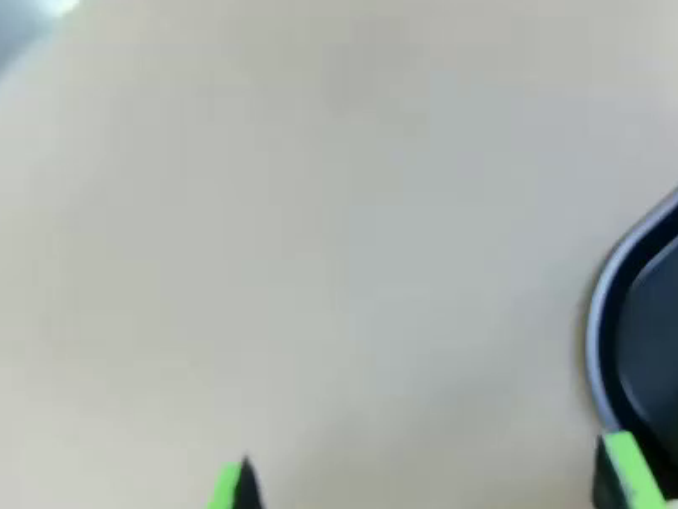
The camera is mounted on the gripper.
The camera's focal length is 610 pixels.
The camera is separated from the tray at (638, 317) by 21.9 cm.
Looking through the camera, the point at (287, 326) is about 25.6 cm away.
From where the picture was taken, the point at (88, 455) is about 27.2 cm away.
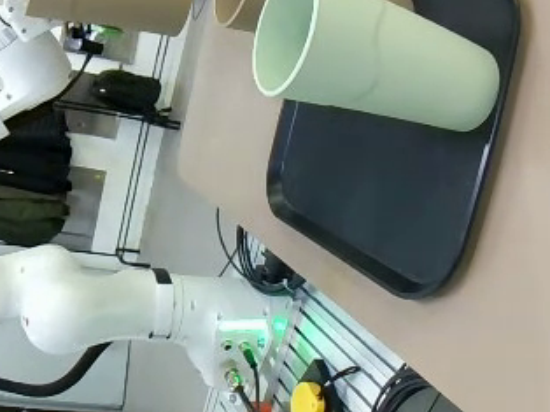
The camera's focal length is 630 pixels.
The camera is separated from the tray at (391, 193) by 54.2 cm.
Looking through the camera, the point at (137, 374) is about 433.3 cm away.
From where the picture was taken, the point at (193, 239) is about 352.9 cm away.
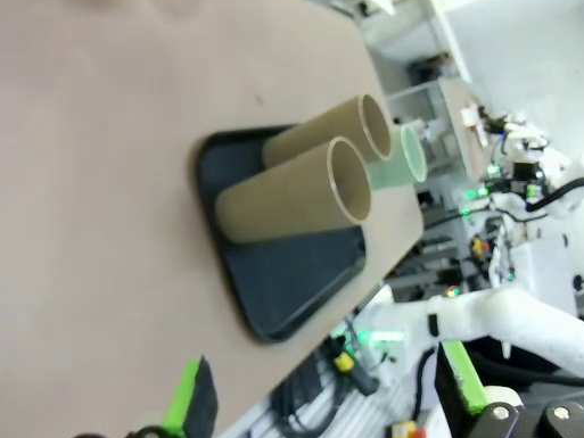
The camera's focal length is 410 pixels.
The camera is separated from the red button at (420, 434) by 93.7 cm.
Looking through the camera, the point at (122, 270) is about 35.1 cm away.
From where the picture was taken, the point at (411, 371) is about 104.2 cm away.
